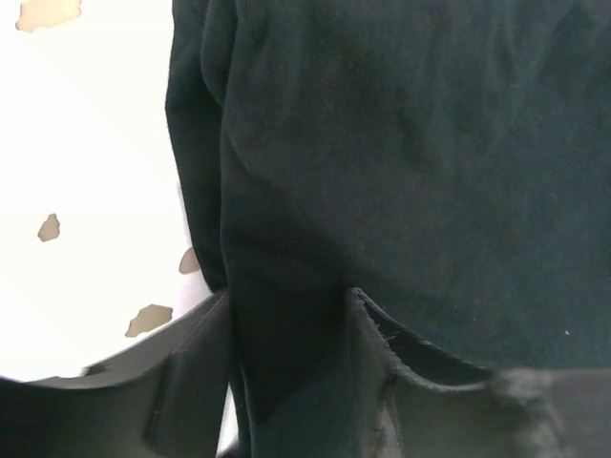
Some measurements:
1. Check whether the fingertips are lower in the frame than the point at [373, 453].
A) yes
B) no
B
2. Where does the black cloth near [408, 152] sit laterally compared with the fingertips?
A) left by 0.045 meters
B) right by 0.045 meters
B
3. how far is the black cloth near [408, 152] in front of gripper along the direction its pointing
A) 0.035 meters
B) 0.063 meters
A
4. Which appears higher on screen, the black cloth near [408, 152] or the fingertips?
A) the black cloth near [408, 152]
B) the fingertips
A
